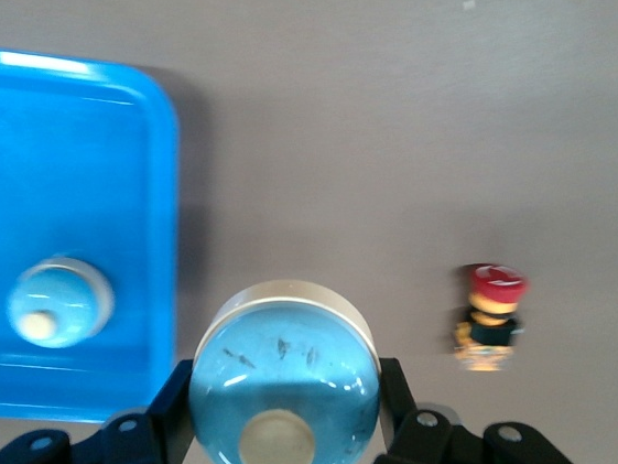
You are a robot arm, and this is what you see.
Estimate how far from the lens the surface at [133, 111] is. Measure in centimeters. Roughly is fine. 28 cm.
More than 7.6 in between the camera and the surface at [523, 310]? Yes.
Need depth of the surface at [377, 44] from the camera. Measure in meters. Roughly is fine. 0.27 m.
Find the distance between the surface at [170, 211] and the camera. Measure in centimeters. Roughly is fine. 27 cm.
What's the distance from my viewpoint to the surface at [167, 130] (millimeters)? 257 mm.
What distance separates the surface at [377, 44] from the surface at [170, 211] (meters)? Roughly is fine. 0.17 m.
